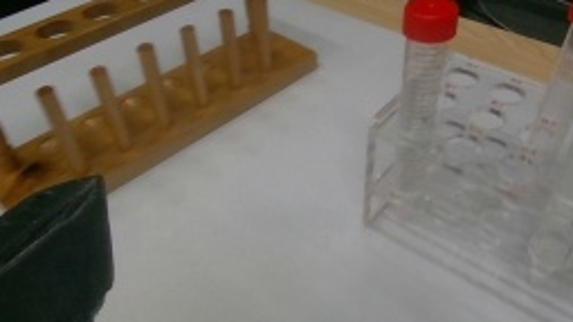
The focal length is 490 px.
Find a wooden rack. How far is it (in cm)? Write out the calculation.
Location: (144, 122)
Edge pixels: (91, 3), (153, 165)
Size in the image = √((153 − 91)² + (165 − 3)²) = 173 px
Actual size ≈ 10.6 cm
Distance = focal length × actual size ÷ size in the image = 490 × 10.6 ÷ 173 = 30.0 cm
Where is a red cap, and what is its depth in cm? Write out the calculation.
Location: (430, 25)
Edge pixels: (405, 19), (457, 19)
Size in the image = 457 − 405 = 52 px
Actual size ≈ 1.9 cm
Distance = focal length × actual size ÷ size in the image = 490 × 1.9 ÷ 52 = 17.9 cm
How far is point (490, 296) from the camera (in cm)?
23.8
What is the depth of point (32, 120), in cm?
36.5
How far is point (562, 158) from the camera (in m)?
0.207
